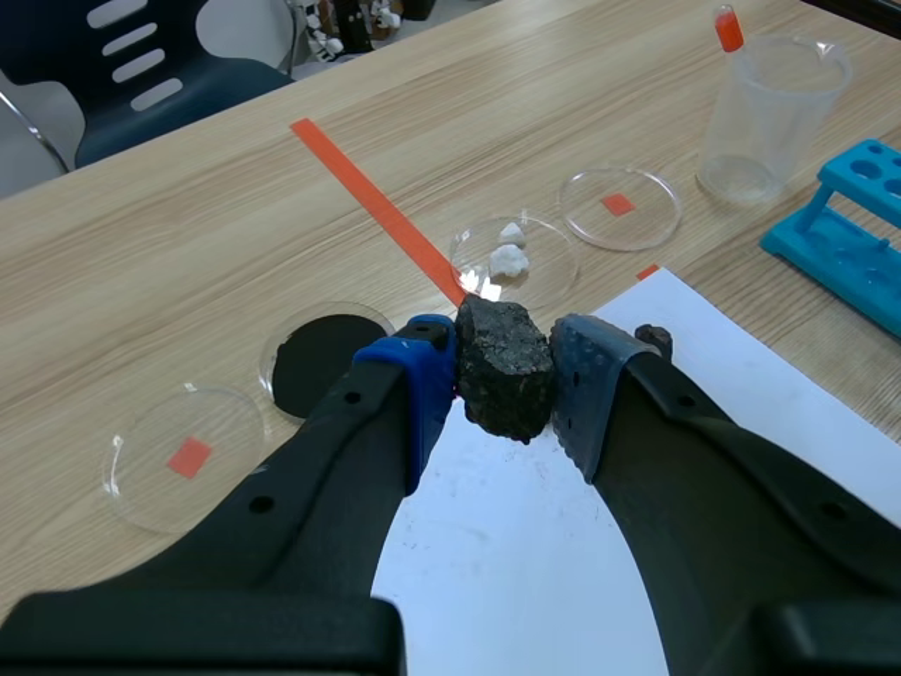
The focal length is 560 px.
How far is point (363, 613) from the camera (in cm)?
5.1
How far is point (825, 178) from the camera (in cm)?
33.9
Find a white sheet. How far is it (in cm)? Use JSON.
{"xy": [534, 551], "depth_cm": 28.4}
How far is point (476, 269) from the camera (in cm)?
39.5
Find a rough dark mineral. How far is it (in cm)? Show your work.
Position in the image: (501, 348)
Endpoints: (458, 369), (554, 365)
Size in pixels = sqrt((554 - 458)^2 + (369 - 365)^2) = 96 px
Real size: about 2.5 cm
Distance = focal length * real size / size in pixels = 560 * 2.5 / 96 = 14.6 cm
